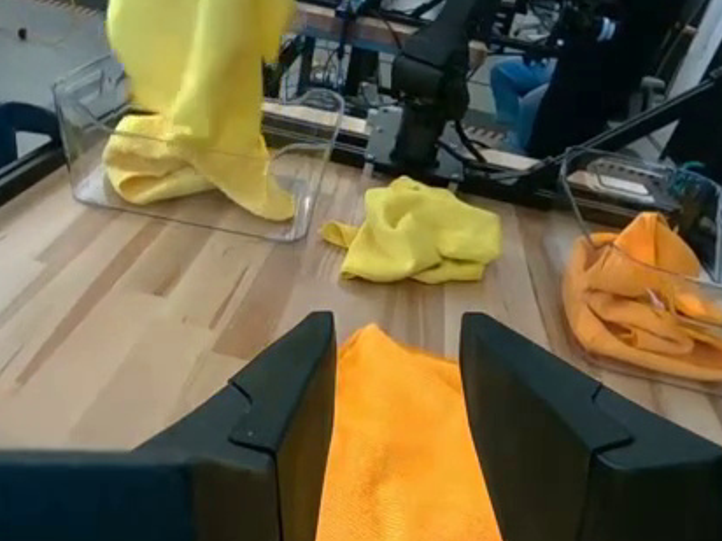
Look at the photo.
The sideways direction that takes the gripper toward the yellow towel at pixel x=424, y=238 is right.
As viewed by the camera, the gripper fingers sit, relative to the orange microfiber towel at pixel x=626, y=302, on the left.
